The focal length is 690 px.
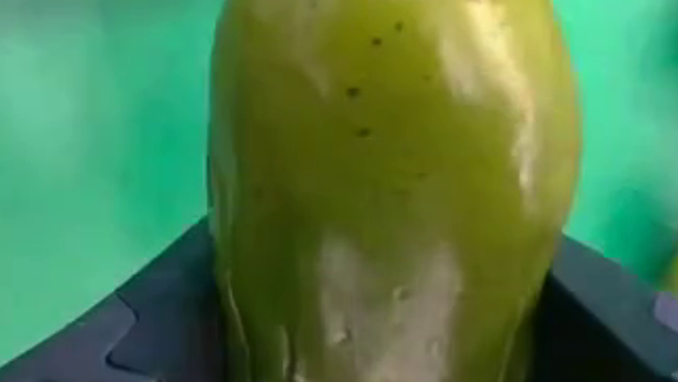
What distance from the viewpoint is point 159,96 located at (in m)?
0.249

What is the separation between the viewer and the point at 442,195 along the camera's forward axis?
7.1 centimetres

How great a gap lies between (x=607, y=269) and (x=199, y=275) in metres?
0.048

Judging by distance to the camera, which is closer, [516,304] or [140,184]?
[516,304]

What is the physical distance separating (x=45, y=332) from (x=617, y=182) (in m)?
0.245

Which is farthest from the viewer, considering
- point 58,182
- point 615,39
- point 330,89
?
point 615,39

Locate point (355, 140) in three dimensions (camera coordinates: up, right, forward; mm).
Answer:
(5, 2, 68)

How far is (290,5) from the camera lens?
2.64 inches

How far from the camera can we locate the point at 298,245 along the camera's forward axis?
0.238 feet

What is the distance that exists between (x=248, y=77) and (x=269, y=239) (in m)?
0.017

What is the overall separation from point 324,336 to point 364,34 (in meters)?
0.033

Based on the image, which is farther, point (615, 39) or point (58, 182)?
point (615, 39)

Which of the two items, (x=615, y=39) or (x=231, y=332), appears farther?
(x=615, y=39)

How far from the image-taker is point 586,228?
1.016 ft

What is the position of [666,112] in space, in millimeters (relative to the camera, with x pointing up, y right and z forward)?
(36, 148, 313)

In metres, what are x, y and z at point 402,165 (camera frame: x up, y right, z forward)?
(0.003, 0.006, 0.069)

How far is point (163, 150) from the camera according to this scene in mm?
252

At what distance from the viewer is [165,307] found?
72mm

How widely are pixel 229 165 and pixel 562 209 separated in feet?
0.125

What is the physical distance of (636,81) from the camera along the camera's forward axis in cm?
30.6

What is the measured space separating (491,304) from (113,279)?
205mm

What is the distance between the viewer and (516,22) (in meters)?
0.071

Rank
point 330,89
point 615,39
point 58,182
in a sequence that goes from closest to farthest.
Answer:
point 330,89 → point 58,182 → point 615,39
